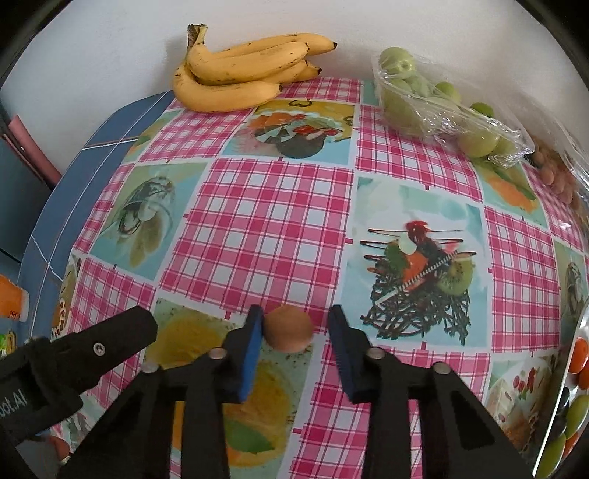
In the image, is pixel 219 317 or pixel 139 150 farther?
pixel 139 150

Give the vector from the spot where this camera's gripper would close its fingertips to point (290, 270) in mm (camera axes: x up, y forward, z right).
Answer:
(26, 13, -3)

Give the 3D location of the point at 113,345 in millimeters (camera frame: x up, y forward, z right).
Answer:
(-37, 62, -71)

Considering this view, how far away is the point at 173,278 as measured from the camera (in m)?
0.15

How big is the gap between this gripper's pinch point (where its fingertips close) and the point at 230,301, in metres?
0.04

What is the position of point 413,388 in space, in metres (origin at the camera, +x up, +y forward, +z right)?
(-0.049, 0.062, 0.043)

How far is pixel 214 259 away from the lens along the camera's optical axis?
0.15 metres

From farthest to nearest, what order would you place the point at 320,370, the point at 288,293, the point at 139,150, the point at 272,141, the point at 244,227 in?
1. the point at 139,150
2. the point at 272,141
3. the point at 244,227
4. the point at 288,293
5. the point at 320,370

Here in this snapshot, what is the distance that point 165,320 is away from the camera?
13.5 centimetres

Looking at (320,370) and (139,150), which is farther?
(139,150)

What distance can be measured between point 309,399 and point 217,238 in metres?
0.12

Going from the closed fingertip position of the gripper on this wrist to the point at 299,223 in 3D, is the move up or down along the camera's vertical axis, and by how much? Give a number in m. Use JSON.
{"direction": "up", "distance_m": 0.057}

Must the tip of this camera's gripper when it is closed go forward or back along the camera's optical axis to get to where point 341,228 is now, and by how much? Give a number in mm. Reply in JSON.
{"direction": "forward", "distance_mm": 21}

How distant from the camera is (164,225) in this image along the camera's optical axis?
0.550ft

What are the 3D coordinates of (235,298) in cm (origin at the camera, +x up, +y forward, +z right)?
(-2.9, 13.8, -3.7)

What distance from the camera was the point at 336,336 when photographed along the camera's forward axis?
0.10 meters

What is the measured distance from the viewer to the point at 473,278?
125mm

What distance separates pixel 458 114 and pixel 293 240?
18.0 cm

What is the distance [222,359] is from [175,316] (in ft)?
0.28

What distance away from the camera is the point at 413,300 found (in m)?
0.13

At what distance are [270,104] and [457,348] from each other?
301mm

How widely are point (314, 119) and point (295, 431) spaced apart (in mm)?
265

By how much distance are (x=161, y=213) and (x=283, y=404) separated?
17.8cm

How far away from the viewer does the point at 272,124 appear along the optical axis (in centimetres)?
20.5

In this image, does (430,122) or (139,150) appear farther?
(139,150)

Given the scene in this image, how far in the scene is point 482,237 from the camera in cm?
13.4

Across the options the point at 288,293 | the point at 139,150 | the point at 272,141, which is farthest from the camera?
the point at 139,150
